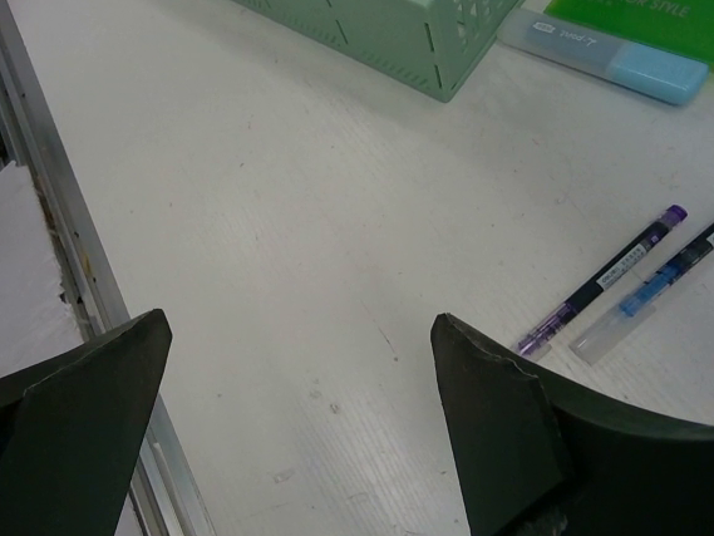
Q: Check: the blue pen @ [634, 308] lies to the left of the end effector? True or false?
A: False.
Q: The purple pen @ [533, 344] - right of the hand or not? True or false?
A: True.
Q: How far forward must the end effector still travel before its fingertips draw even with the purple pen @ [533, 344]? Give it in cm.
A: Approximately 5.5 centimeters.
